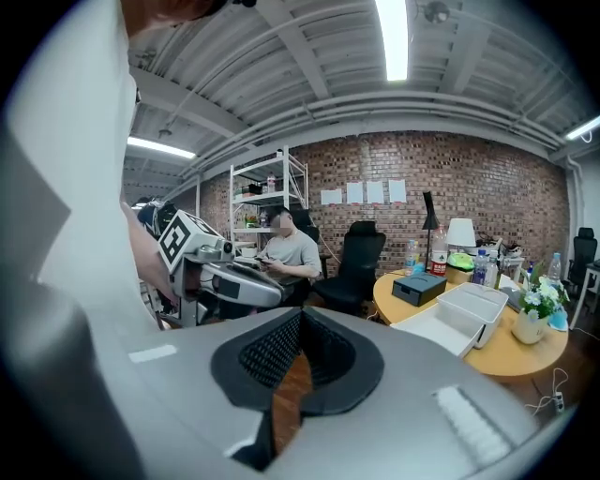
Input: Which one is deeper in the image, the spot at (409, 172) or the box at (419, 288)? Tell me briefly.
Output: Looks like the spot at (409, 172).
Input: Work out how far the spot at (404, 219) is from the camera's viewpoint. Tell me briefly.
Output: Roughly 1.55m.
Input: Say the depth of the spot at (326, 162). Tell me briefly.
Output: It's about 1.88m away.
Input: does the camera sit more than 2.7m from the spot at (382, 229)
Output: no
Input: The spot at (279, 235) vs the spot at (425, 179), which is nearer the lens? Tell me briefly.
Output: the spot at (279, 235)
